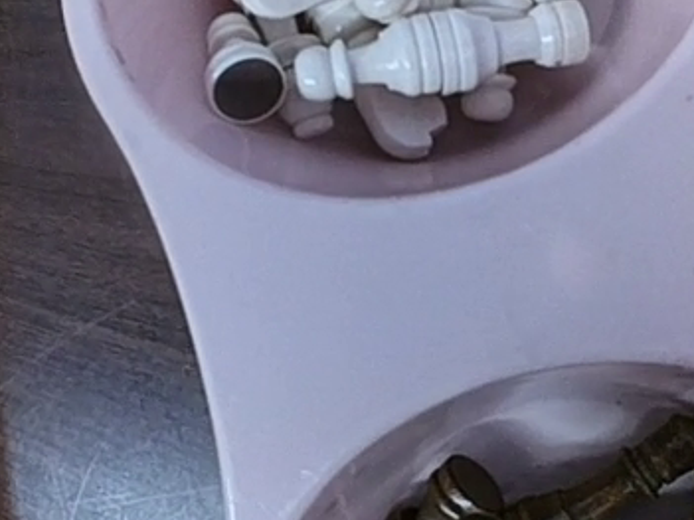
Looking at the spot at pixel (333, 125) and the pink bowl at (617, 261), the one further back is the spot at pixel (333, 125).
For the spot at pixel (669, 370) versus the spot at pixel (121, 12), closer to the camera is the spot at pixel (669, 370).
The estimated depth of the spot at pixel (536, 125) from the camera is 0.134 m.
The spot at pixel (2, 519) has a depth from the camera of 0.193 m.
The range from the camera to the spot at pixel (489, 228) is 0.098 m.
